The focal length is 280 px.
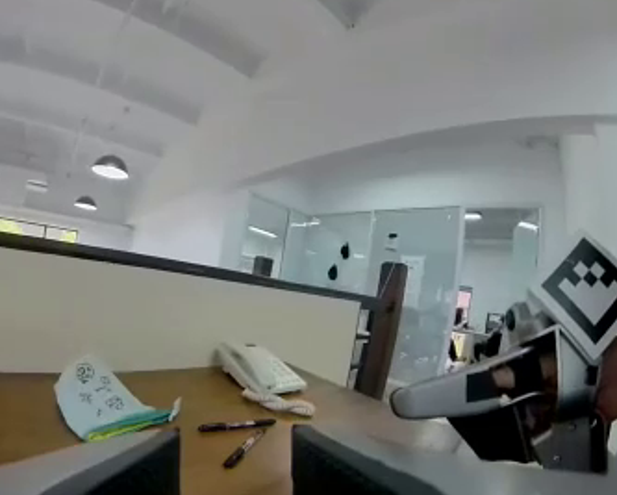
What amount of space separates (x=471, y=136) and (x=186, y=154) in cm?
412.8

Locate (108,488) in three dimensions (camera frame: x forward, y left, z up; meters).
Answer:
(0.048, 0.055, -0.069)

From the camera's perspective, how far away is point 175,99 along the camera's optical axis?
3790mm

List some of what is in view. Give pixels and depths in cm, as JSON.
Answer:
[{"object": "pouch", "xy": [104, 399], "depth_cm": 31.9}]

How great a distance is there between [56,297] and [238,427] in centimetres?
45.1

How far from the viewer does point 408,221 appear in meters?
4.16

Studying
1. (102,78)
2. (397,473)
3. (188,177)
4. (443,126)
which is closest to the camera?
(397,473)

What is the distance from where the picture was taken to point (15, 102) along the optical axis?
8.593ft

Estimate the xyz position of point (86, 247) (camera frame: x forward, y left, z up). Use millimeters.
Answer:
(490, 477, 16)

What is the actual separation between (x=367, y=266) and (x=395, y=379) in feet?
5.65

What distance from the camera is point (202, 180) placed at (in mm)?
3956

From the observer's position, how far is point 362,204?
14.740 ft

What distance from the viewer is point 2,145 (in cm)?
303.9

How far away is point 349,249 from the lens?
463.9 centimetres

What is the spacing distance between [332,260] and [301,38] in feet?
10.59

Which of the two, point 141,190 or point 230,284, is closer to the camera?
point 230,284

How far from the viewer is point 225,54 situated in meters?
3.17

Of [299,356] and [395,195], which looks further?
[395,195]
